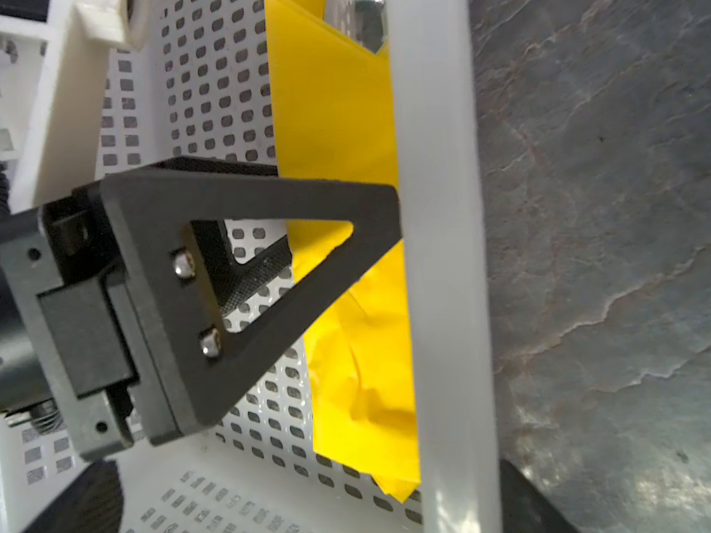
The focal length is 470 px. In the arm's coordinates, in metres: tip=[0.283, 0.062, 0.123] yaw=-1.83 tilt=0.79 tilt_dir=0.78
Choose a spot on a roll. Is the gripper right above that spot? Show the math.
Roll: at (345, 116)
Going straight down, the gripper lands at: (487, 331)
Error right in the image ≈ -0.039 m
Error up in the image ≈ 0.074 m
Image right, in the arm's axes = (cos(yaw), sin(yaw)) = (cos(-1.83), sin(-1.83)) = (-0.256, -0.967)
Image up, in the arm's axes = (-sin(yaw), cos(yaw)) = (0.967, -0.256)
Move = error right × image right + error up × image up = -0.039 × (-0.256, -0.967) + 0.074 × (0.967, -0.256) = (0.082, 0.019) m
New position = tip + move = (0.283, 0.062) + (0.082, 0.019) = (0.365, 0.081) m
Distance to move = √(0.082² + 0.019²) = 0.084 m
Lined up (within 0.02 m)? 0.084 ≥ 0.02, so no
